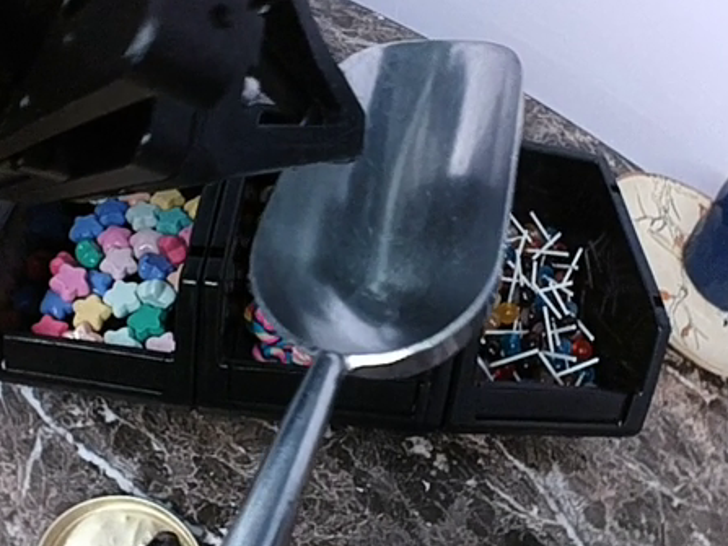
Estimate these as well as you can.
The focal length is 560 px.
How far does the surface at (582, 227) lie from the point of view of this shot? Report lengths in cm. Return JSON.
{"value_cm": 36.2}
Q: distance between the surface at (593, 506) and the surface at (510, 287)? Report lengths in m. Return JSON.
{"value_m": 0.144}
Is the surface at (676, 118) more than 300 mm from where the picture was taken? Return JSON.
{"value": true}
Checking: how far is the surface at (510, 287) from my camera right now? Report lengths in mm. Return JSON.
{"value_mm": 347}
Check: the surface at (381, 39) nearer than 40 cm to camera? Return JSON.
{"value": false}
